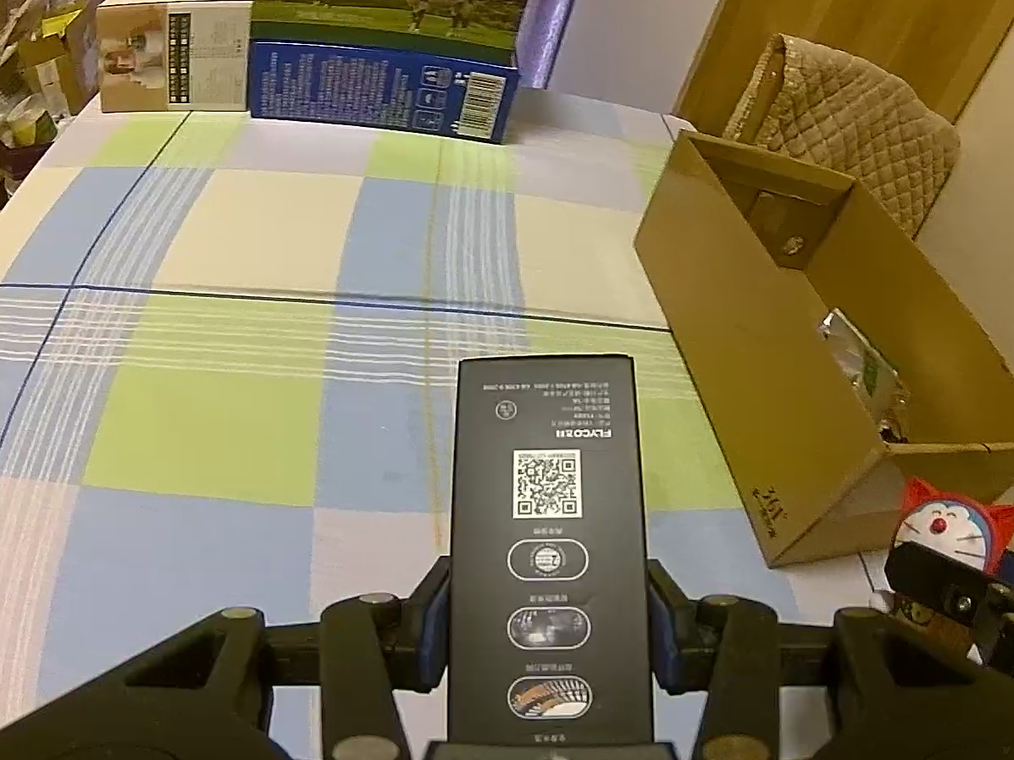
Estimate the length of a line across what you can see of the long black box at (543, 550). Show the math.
Real size ~ 4.2 cm
Edges: (449, 553), (646, 547)
Apparent size = sqrt((646 - 449)**2 + (553 - 547)**2) = 197 px
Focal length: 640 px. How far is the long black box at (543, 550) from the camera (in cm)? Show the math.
Distance from the camera = focal length * real size / apparent size = 640 * 4.2 / 197 = 13.6 cm
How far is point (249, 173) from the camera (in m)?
0.51
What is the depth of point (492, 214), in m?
0.56
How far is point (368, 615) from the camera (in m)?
0.10
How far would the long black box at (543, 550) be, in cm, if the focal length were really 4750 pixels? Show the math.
Distance from the camera = focal length * real size / apparent size = 4750 * 4.2 / 197 = 101.3 cm
